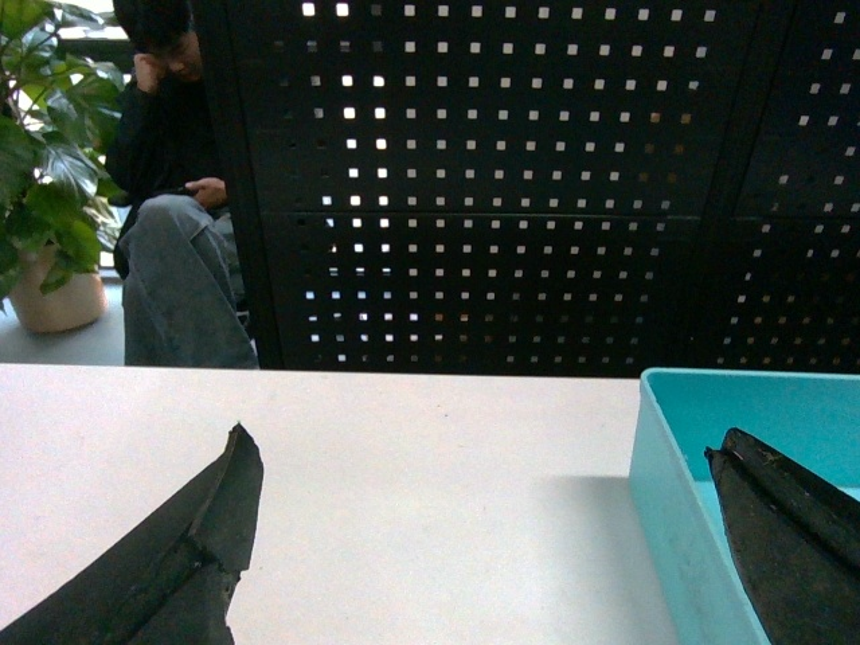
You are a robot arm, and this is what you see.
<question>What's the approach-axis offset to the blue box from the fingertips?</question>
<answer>About 6.3in</answer>
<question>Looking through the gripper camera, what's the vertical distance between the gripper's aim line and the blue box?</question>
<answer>6.4in down</answer>
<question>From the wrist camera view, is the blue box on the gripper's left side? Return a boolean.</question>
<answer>False</answer>
